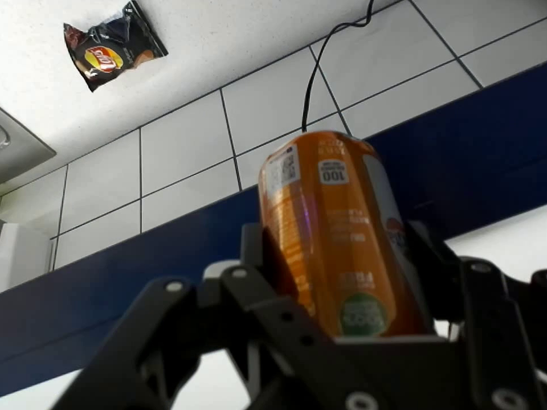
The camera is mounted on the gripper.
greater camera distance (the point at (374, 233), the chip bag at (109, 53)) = chip bag at (109, 53)
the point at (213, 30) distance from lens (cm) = 76.7
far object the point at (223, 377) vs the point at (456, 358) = point at (223, 377)
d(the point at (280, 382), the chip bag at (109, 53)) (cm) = 74.9
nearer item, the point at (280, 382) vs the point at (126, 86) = point at (280, 382)
